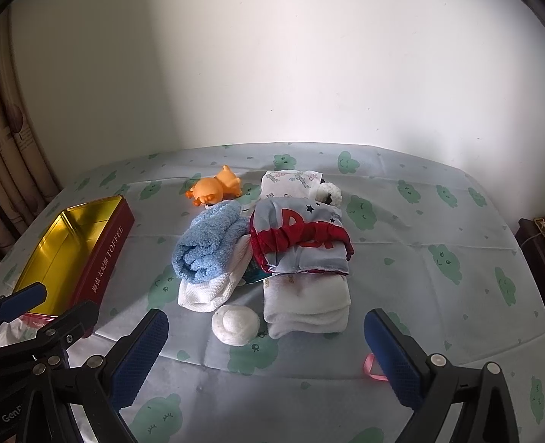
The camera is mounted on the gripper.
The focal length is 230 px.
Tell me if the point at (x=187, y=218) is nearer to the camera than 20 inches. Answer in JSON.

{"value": true}

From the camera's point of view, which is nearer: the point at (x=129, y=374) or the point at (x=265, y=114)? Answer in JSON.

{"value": "point at (x=129, y=374)"}

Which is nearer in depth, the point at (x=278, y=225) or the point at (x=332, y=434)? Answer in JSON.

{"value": "point at (x=332, y=434)"}

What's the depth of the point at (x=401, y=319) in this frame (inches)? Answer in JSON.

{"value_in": 7.8}

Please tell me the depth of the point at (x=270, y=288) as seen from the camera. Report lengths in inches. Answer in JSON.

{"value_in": 8.4}

